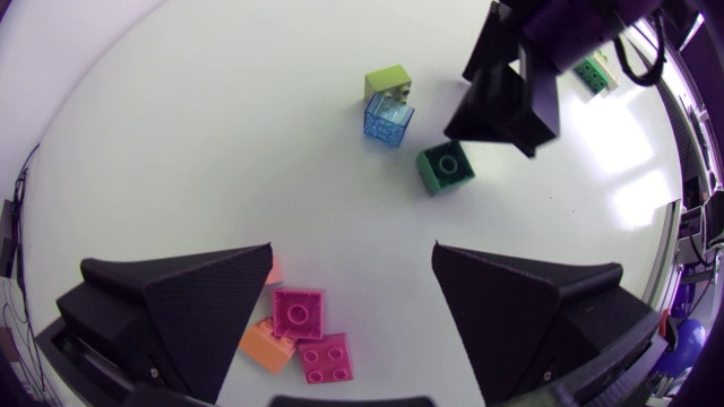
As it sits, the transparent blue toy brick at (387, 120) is 0.032 meters tall.
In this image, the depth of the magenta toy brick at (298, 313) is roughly 0.146 meters.
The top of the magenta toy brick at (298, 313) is 0.022 meters above the tabletop.
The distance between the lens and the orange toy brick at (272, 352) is 0.128 meters.
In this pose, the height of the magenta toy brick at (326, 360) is 0.023 meters.
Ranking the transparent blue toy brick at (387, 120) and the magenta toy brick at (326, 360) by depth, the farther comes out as the transparent blue toy brick.
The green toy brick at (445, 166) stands 0.022 meters high.
